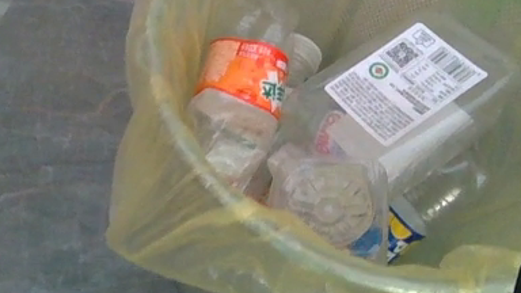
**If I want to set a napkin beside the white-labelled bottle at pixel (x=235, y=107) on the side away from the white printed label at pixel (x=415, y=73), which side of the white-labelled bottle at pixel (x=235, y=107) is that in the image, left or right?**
left

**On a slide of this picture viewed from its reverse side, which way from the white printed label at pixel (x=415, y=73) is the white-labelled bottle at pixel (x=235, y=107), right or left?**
right

